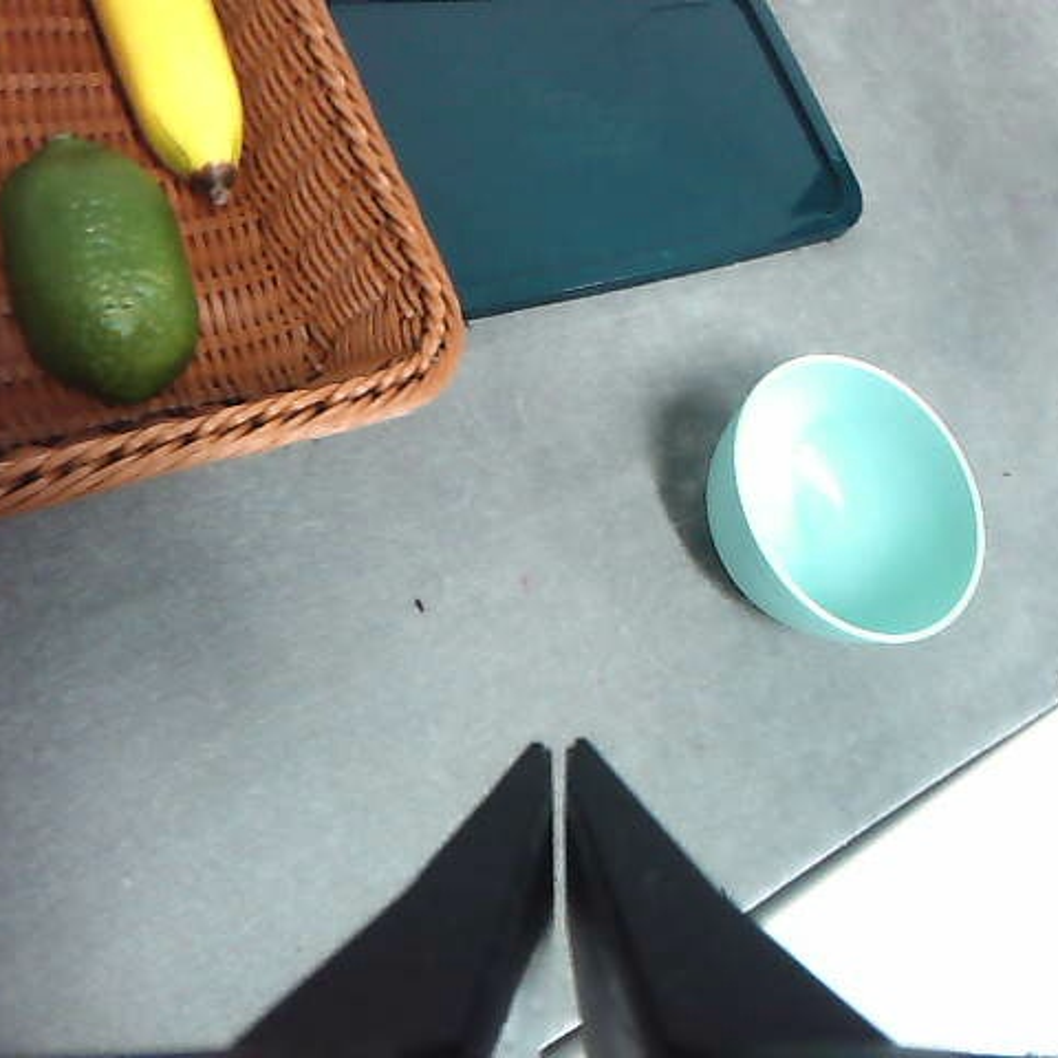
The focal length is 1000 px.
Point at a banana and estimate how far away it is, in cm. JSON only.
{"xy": [164, 42], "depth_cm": 34.1}
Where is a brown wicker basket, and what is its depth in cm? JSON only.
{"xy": [331, 314], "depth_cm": 36.4}
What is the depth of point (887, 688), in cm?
44.3
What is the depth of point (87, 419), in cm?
32.8
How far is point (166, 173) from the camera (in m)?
0.366
